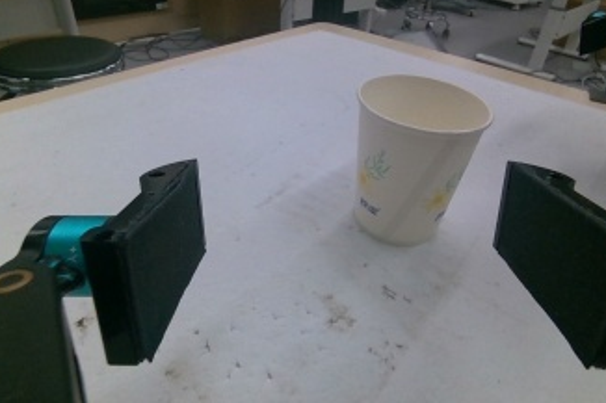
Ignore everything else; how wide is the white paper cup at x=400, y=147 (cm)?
About 5.9 centimeters.
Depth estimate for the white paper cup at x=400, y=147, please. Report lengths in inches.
About 7.7 inches from the camera.
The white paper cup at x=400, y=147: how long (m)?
Roughly 0.096 meters at its longest.
